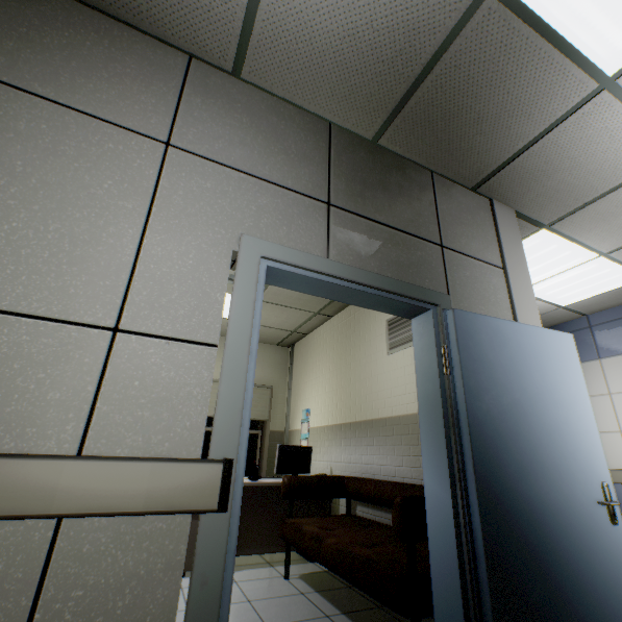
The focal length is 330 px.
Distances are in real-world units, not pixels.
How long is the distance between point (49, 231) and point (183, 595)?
3.21 metres

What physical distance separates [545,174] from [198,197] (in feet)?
8.65

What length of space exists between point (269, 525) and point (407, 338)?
2.69m

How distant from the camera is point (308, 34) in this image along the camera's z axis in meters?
1.86

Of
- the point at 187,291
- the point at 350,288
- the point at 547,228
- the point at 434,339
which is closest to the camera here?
the point at 187,291

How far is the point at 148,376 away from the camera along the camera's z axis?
4.31 feet

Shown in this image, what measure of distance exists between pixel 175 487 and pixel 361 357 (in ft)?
11.3

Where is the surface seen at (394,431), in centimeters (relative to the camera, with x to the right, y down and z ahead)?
(89, 130, 351)

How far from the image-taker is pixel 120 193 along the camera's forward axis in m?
1.53

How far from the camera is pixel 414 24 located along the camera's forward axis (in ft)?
5.85

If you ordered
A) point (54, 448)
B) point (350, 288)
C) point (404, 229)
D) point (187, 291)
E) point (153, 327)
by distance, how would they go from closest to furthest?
1. point (54, 448)
2. point (153, 327)
3. point (187, 291)
4. point (350, 288)
5. point (404, 229)

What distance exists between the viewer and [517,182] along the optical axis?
2.71m

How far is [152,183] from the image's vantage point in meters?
1.61

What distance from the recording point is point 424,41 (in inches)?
72.8

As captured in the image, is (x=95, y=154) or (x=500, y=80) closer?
(x=95, y=154)

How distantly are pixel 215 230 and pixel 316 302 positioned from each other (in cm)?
337

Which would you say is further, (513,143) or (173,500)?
(513,143)

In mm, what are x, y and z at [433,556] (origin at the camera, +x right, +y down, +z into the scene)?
(648, 1295, 1703)

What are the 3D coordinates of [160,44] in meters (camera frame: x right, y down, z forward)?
(-0.84, -1.50, 1.94)

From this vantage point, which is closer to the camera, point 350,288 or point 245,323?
point 245,323

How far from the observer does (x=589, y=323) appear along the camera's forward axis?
493cm

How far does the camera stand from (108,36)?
1.81 meters

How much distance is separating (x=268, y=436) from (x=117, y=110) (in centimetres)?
570
